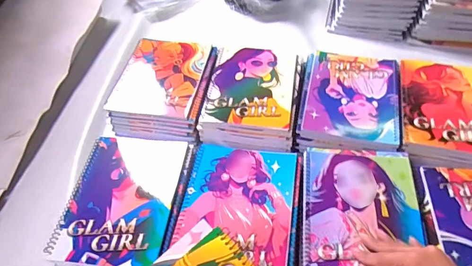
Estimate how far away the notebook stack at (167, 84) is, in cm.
67.5
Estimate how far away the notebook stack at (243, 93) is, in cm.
64.8
